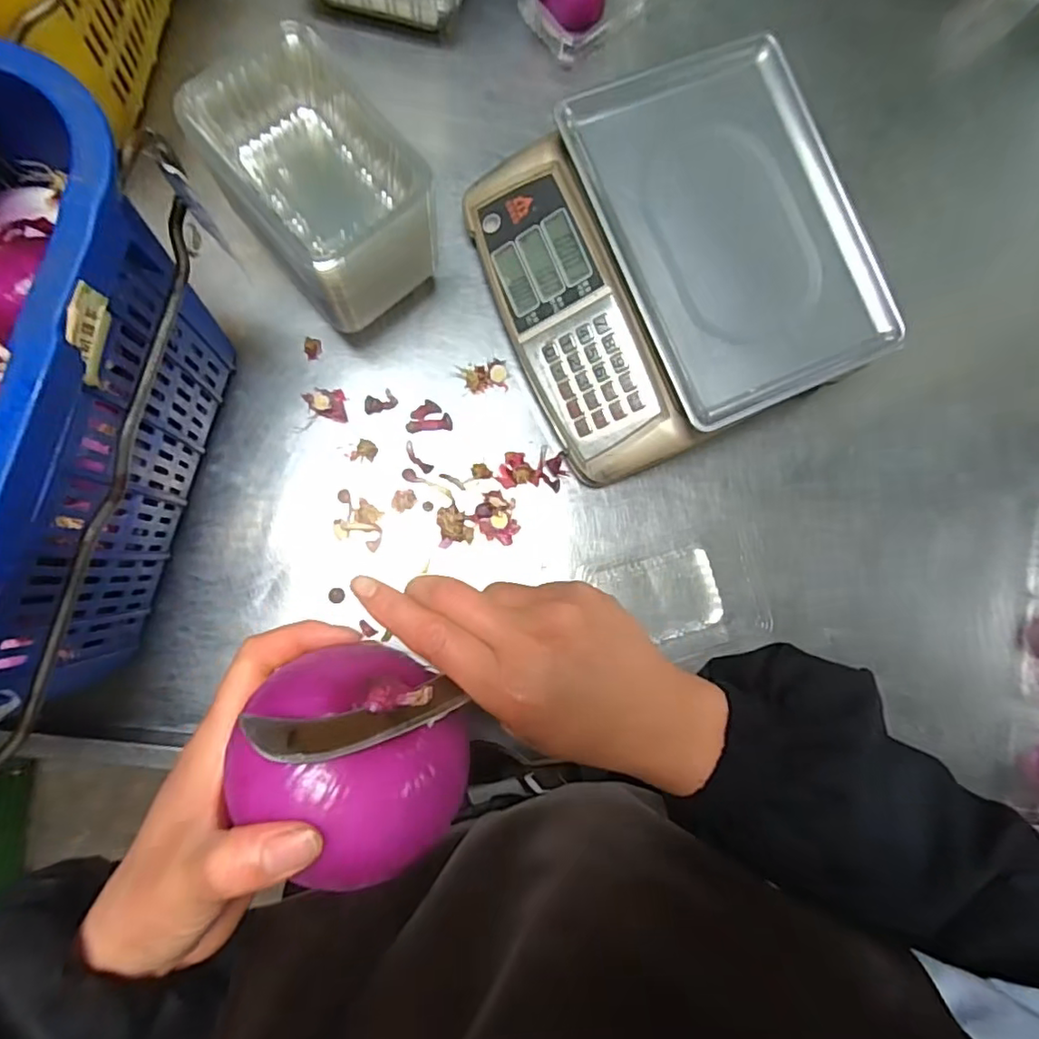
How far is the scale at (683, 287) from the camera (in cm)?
60.1
